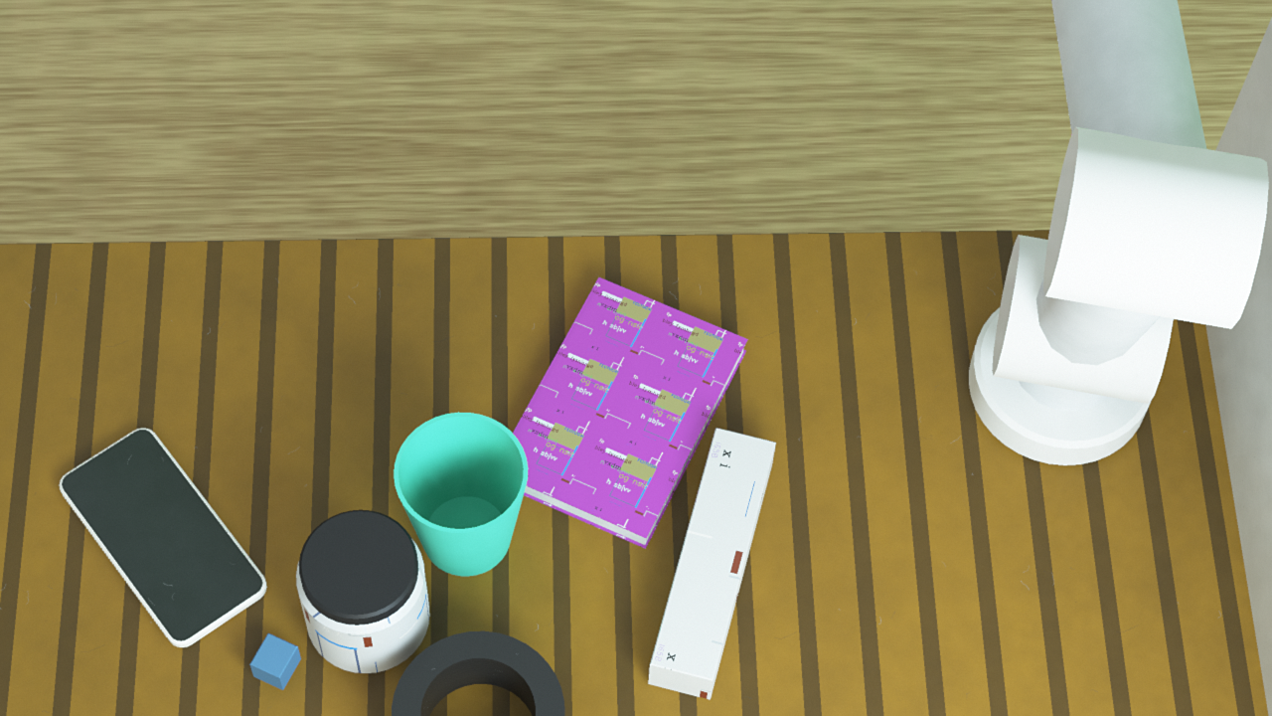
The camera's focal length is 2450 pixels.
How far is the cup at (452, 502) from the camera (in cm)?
173.7
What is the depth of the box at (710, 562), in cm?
175.7
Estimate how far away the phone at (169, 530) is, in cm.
168.4
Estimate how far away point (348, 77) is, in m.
2.774
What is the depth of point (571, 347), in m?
1.787
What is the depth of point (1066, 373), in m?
1.685
